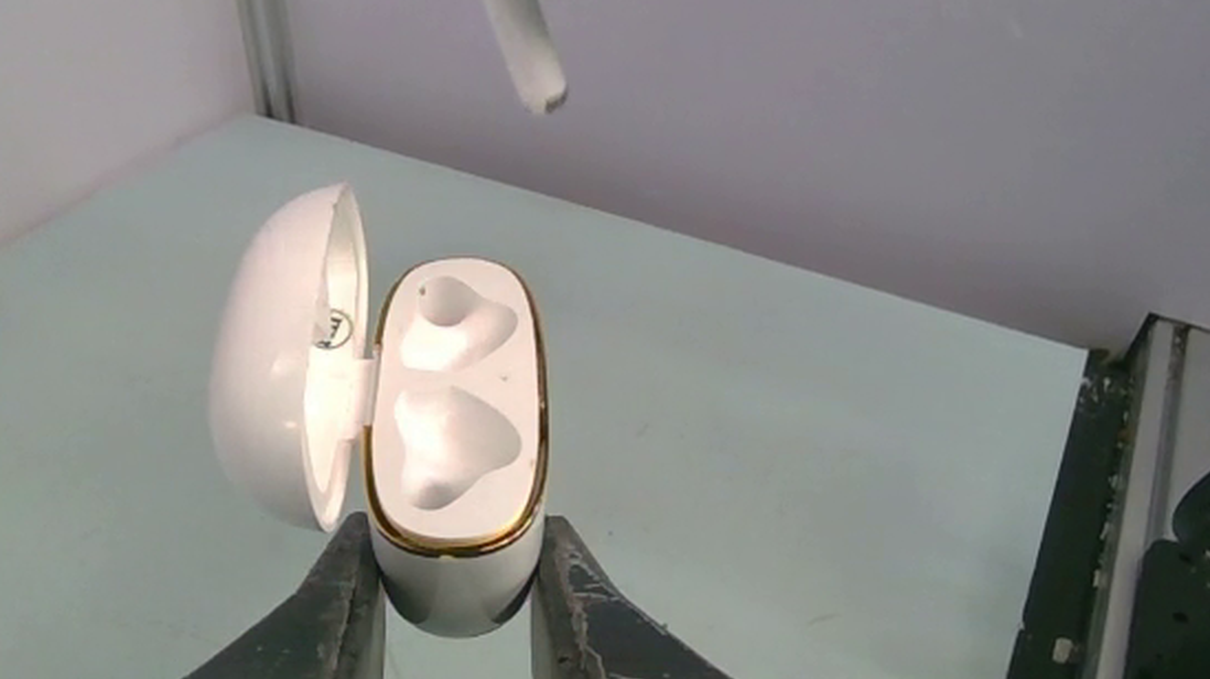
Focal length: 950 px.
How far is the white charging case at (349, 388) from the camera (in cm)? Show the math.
Actual size ≈ 4.2 cm
Endpoints: (221, 323), (543, 488)
Size in the image = √((543 - 221)² + (488 - 323)²) = 362 px
Depth = focal length × actual size / size in the image = 950 × 4.2 / 362 = 11.0 cm
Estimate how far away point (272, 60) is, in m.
0.856
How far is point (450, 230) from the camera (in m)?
0.707
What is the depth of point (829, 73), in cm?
62.2
